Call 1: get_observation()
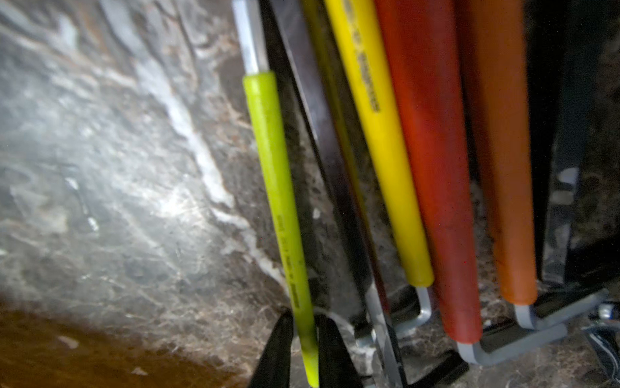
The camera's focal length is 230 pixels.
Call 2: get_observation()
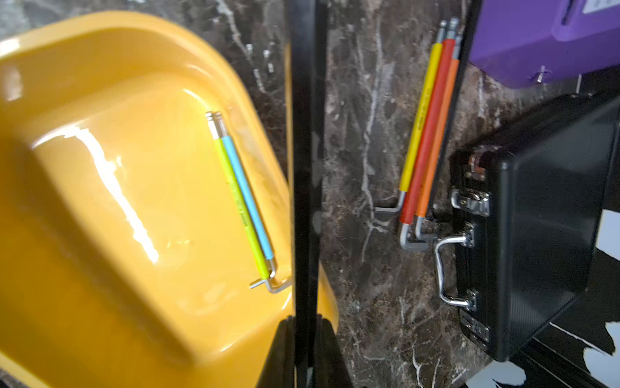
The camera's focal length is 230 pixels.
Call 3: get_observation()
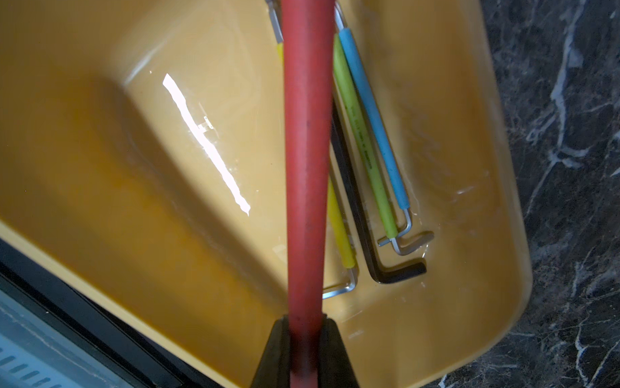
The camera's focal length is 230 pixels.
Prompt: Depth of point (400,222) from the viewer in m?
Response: around 0.166 metres

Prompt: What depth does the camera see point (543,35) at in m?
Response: around 0.134 metres

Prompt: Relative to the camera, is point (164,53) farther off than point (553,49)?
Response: no

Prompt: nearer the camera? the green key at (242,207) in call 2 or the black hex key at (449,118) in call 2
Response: the green key

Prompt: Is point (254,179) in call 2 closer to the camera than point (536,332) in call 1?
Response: no

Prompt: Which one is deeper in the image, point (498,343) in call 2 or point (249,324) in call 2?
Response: point (498,343) in call 2

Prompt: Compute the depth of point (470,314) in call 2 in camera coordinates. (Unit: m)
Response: around 0.337 metres

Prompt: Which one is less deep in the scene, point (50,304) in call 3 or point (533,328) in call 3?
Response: point (50,304) in call 3

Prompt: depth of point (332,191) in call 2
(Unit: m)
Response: around 0.229 metres

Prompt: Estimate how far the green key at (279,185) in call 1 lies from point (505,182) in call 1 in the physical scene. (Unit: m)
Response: around 0.066 metres

